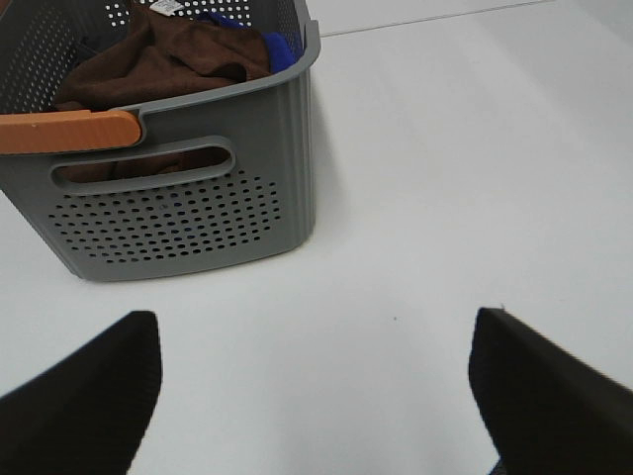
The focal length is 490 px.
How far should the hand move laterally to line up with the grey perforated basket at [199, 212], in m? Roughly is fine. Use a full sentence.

Centering the tool tip on the grey perforated basket at [199, 212] calls for a sideways translation of 0.09m to the left.

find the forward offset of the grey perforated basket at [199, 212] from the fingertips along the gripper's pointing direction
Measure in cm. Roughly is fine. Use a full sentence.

The along-axis distance from the fingertips to the grey perforated basket at [199, 212] works out to 25cm.

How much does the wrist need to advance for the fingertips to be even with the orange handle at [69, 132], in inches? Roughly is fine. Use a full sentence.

The axial distance from the jaws to the orange handle at [69, 132] is 7in.

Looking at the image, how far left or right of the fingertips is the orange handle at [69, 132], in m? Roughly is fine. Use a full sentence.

Compared with the fingertips, the orange handle at [69, 132] sits off to the side by 0.14m to the left.

